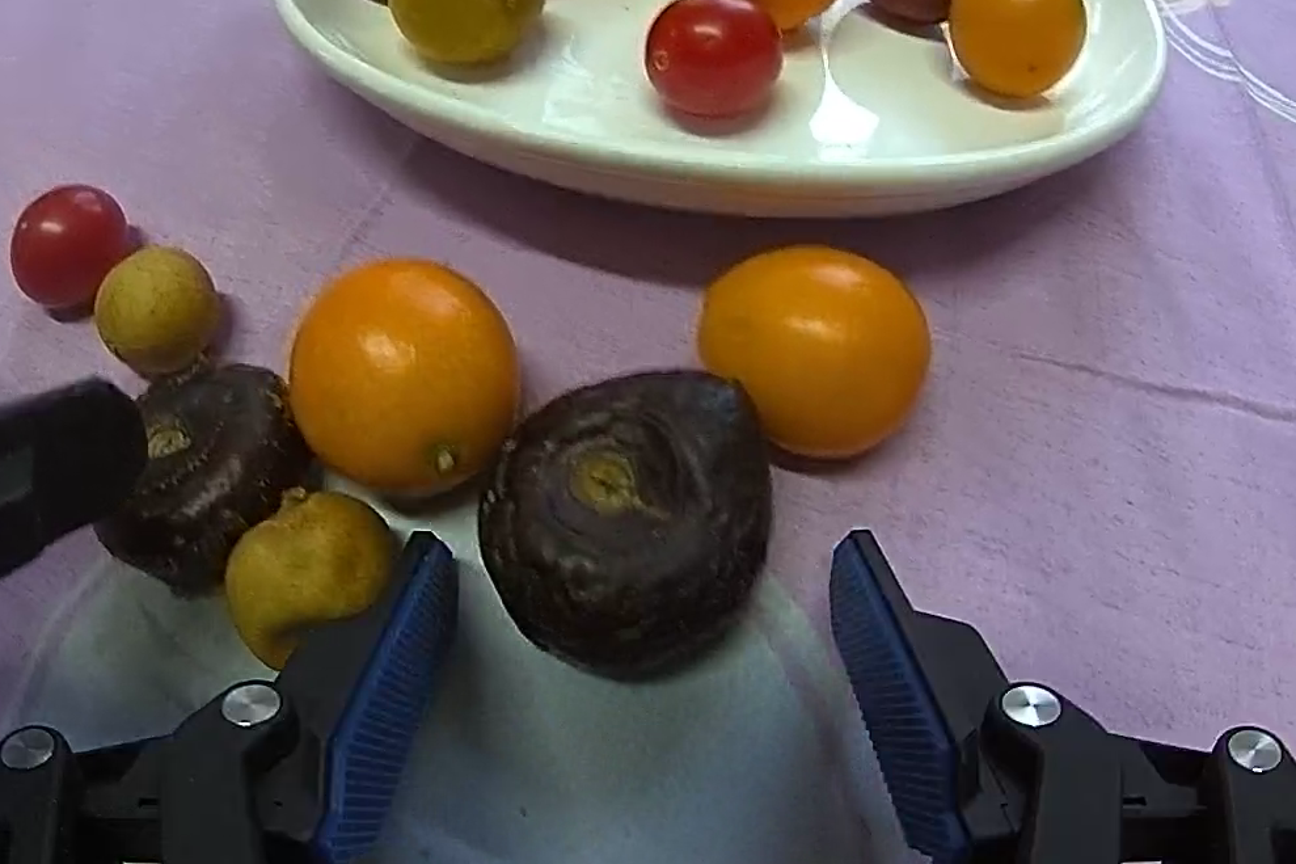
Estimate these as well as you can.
the orange at pixel column 826, row 341 distance from viewpoint:
4.8 in.
the red tomato at pixel column 717, row 51 camera depth:
6.4 in.
the orange at pixel column 826, row 341 - width:
1.4 in.
the dark fruit at pixel column 629, row 494 grip opening:
1.6 in.
the dark fruit at pixel column 629, row 494 z distance from camera:
4.3 in.
